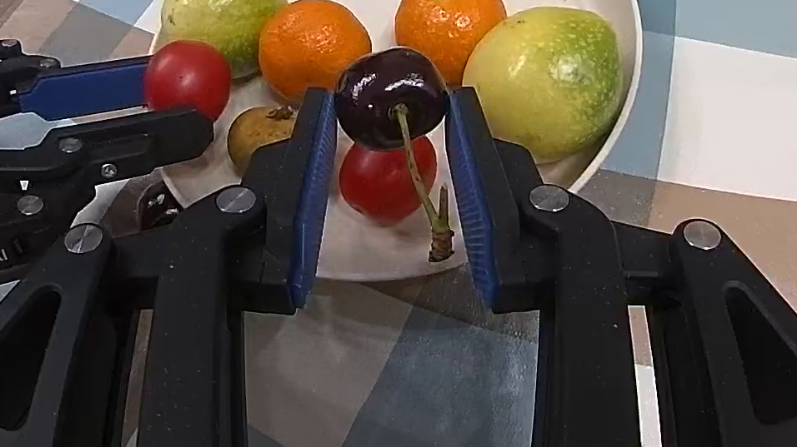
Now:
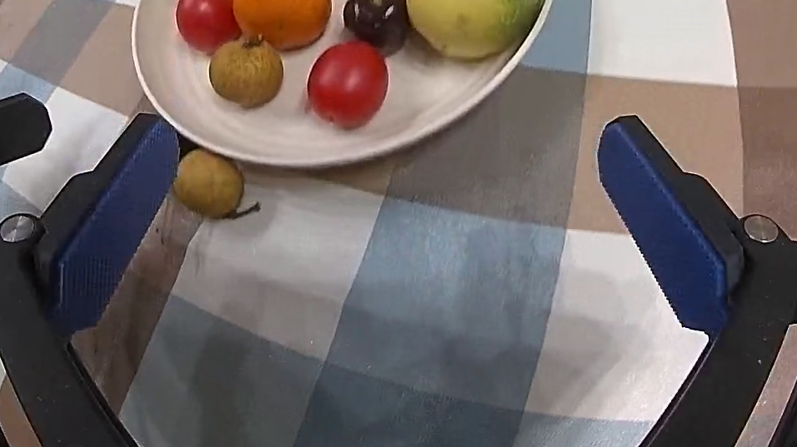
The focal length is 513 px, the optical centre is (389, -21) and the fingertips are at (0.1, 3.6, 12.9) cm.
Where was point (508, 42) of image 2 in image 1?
[579, 150]
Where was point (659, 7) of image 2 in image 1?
[740, 102]
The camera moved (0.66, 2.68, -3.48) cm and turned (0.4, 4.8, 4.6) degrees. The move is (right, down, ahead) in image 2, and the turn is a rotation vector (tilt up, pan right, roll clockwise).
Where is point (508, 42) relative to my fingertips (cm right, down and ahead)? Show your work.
In image 1: (579, 150)
Lens distortion: too large to triangulate
Depth ~ 18.6 cm
Right of the camera = (x - centre x) * depth / focal length = (508 - 389) * 18.6 / 513 = 4.3 cm
Down from the camera = (y - centre y) * depth / focal length = (42 - (-21)) * 18.6 / 513 = 2.3 cm
From the fingertips = (right, down, depth) - fingertips = (4.3, 2.3, 18.6) - (0.1, 3.6, 12.9) = (4.2, -1.3, 5.7) cm
Between the fingers? no
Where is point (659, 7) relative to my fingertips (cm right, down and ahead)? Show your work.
In image 1: (740, 102)
Lens distortion: too large to triangulate
Depth ~ 20.9 cm
Right of the camera ~ 12.2 cm
Down from the camera ~ 1.3 cm
From the fingertips = (right, down, depth) - fingertips = (12.2, 1.3, 20.9) - (0.1, 3.6, 12.9) = (12.1, -2.3, 8.0) cm
Between the fingers? no
